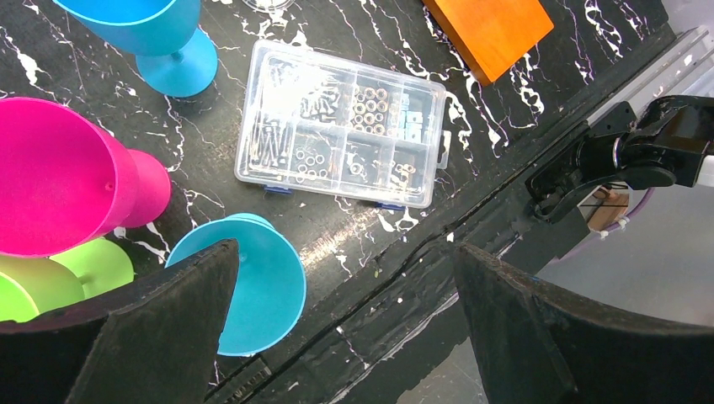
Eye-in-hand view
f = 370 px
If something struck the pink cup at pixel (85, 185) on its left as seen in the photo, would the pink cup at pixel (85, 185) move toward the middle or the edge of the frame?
the middle
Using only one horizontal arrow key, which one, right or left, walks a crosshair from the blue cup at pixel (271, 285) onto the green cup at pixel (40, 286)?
left
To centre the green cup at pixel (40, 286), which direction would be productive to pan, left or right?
left
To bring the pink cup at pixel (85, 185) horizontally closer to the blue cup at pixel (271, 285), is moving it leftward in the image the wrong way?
yes
